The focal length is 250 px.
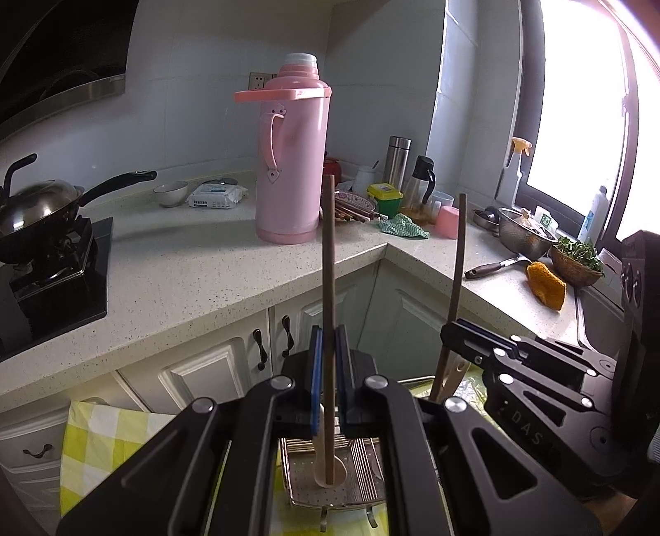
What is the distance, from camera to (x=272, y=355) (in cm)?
51.6

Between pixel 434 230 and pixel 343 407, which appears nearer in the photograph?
pixel 343 407

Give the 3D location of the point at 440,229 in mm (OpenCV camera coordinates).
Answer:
(308, -116, 648)

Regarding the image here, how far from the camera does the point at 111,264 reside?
0.369 m

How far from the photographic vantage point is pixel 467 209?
0.866m

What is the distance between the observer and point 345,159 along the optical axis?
865 millimetres

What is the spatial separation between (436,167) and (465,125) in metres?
0.272

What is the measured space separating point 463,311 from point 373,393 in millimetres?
484

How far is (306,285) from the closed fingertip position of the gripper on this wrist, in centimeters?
30.7

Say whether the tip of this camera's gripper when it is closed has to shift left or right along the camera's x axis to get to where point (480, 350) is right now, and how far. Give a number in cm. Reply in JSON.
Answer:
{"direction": "right", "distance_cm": 9.0}

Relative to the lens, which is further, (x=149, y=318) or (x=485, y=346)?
(x=149, y=318)

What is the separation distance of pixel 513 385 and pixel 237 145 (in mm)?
948

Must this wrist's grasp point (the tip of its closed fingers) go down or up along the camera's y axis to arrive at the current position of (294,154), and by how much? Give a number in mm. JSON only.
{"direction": "up", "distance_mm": 236}

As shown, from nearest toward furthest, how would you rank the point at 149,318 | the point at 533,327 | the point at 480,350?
the point at 480,350, the point at 149,318, the point at 533,327

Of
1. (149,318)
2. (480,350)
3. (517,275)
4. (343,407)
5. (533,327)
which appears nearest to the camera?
(343,407)

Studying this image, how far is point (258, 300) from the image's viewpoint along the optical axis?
373 millimetres

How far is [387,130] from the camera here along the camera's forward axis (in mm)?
705

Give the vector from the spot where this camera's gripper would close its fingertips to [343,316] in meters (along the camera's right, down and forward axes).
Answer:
(0.039, 0.081, 0.515)

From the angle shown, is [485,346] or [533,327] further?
[533,327]

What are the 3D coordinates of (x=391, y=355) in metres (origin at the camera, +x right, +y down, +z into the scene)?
(0.180, 0.241, 0.691)

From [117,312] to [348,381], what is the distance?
382 mm

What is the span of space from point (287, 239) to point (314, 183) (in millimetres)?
120

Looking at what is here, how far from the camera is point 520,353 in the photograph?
0.120 metres

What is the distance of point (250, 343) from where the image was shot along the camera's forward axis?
456mm

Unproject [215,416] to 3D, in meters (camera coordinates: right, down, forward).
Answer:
(-0.033, 0.043, 0.060)

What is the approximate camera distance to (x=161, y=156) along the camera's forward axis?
61.8 cm

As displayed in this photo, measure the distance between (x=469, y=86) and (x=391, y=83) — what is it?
1.059ft
